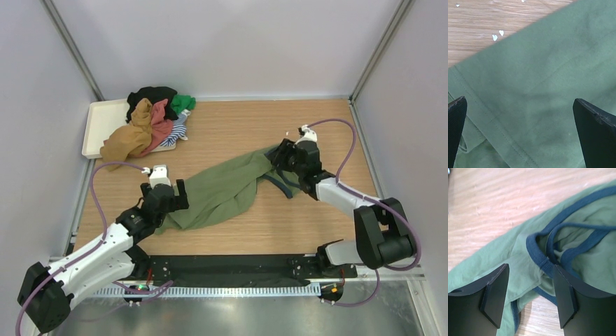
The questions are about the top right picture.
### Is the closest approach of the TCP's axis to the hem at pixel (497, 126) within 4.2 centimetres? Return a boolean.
False

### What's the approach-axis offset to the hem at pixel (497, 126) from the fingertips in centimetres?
About 1.6 centimetres along the axis.

